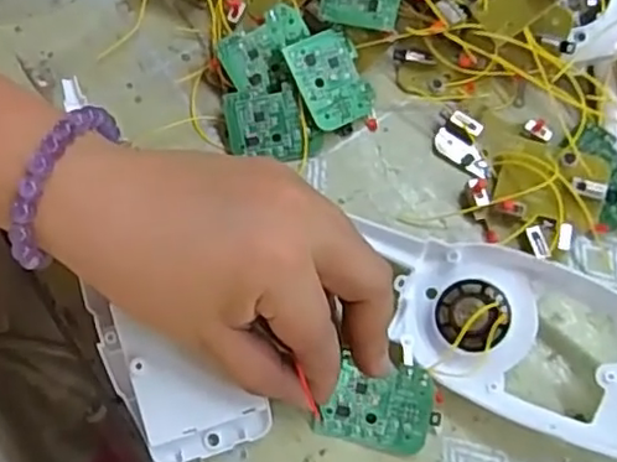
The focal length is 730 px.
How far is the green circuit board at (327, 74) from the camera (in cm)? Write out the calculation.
Opposite edges: (311, 35), (350, 126)
Physical span ≈ 4.5 cm
Span in the image = √((350 - 311)² + (126 - 35)²) = 99 px
Distance = focal length × physical span / span in the image = 730 × 4.5 / 99 = 33.2 cm
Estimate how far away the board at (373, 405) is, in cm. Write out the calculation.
Opposite edges: (320, 404), (428, 435)
Physical span ≈ 4.4 cm
Span in the image = √((428 - 320)² + (435 - 404)²) = 112 px
Distance = focal length × physical span / span in the image = 730 × 4.4 / 112 = 28.7 cm
